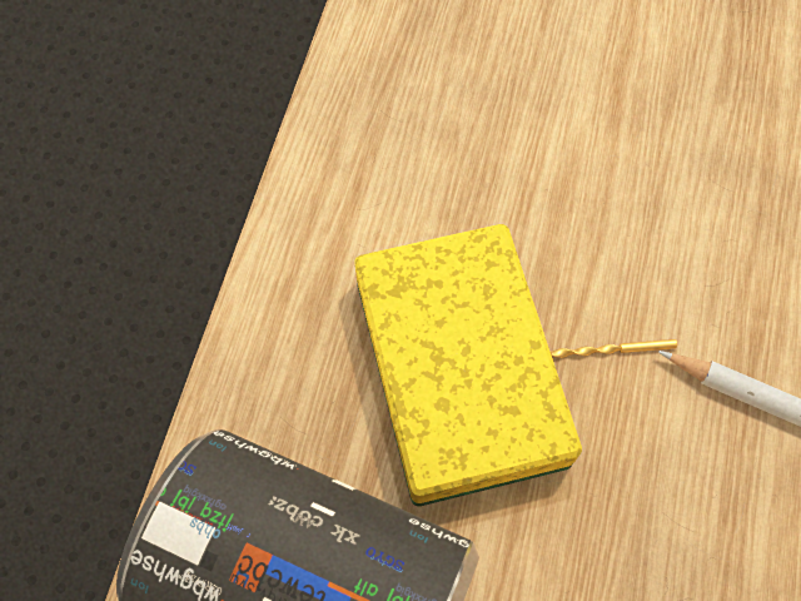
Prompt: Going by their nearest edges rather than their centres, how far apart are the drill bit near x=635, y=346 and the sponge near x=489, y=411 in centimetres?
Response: 0.5 centimeters

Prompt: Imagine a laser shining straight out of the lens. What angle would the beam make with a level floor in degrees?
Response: 66 degrees

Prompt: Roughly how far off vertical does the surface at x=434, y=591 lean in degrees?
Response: 72 degrees

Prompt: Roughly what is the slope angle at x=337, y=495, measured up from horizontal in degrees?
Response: 53 degrees

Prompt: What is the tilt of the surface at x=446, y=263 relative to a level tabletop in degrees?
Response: 0 degrees

